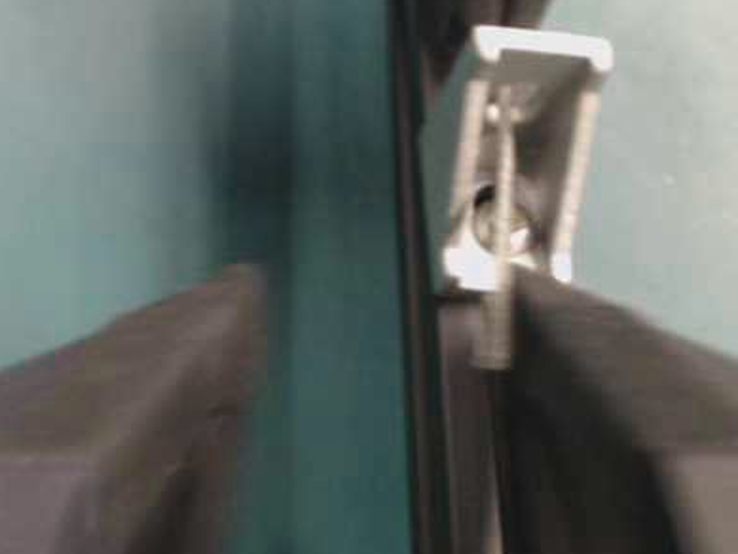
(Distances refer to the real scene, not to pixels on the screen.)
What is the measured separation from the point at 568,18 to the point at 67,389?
19.2 cm

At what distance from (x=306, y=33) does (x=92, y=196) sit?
5.5 centimetres

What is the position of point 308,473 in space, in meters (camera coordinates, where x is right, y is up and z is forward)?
(-0.010, -0.031, 0.192)

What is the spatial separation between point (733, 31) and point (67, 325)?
0.157 metres

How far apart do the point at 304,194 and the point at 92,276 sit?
0.134ft

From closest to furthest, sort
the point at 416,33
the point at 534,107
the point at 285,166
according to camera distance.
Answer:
the point at 534,107
the point at 416,33
the point at 285,166

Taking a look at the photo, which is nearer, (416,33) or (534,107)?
(534,107)

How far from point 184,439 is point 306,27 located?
0.151 m

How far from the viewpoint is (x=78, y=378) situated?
8.6 centimetres

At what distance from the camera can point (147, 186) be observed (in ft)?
0.677

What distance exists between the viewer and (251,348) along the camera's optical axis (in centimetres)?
12.7

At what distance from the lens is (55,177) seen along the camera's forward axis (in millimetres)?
203

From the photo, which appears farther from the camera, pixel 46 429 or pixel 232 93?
pixel 232 93

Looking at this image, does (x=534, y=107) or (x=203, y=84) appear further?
(x=203, y=84)

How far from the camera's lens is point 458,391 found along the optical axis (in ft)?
0.420

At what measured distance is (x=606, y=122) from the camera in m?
0.241

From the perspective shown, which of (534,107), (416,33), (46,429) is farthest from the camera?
(416,33)

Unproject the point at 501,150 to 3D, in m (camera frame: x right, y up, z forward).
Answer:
(0.019, 0.018, 0.173)

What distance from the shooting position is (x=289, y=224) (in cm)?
21.0

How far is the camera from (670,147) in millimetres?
243

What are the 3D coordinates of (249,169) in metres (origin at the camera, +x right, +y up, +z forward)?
(-0.021, 0.019, 0.213)

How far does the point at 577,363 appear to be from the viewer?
92mm

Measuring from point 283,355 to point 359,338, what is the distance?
82 mm
